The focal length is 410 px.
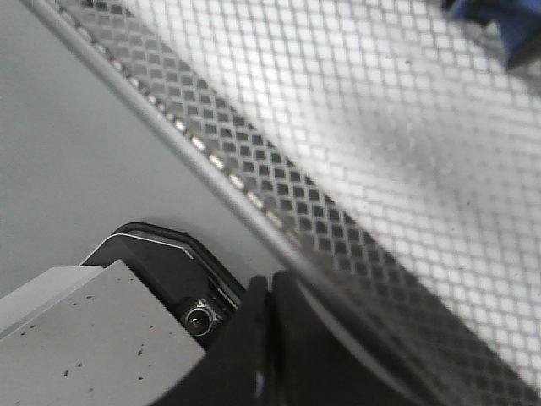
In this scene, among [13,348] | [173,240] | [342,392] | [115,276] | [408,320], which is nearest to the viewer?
[342,392]

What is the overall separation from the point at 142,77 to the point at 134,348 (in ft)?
1.759

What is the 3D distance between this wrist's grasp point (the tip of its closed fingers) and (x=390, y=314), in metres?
0.057

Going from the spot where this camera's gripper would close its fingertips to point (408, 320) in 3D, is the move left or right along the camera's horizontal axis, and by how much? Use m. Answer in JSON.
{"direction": "right", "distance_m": 0.049}

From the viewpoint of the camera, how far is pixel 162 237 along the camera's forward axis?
86.5 cm

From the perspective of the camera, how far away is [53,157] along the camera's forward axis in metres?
0.947

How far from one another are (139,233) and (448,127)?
791 millimetres

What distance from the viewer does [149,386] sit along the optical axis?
578mm

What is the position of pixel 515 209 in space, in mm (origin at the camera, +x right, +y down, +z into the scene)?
(92, 6, 159)

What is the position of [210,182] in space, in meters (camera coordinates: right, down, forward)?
(-0.024, -0.005, 0.156)

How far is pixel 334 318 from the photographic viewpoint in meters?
0.155

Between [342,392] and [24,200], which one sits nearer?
[342,392]

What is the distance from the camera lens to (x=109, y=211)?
92.7 cm

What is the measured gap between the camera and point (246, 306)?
9.5 cm

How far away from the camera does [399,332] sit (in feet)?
0.499

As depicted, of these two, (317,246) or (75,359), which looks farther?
(75,359)

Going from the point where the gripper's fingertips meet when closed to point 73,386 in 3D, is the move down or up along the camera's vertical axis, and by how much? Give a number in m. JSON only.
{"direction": "down", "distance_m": 0.198}

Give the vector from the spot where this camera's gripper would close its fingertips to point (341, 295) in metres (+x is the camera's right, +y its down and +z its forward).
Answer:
(0.025, 0.006, 0.036)

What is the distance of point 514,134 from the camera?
16.1cm

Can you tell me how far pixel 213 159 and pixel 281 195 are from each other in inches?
1.15

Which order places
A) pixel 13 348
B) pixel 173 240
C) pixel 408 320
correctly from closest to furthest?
pixel 408 320, pixel 13 348, pixel 173 240

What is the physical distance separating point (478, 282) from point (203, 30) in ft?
0.480

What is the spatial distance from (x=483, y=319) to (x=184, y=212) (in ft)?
2.634

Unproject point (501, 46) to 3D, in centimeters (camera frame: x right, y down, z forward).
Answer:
(8.9, -5.7, 16.2)

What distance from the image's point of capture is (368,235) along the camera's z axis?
0.158m

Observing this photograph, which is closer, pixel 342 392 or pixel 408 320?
pixel 342 392

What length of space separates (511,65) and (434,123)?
37 mm
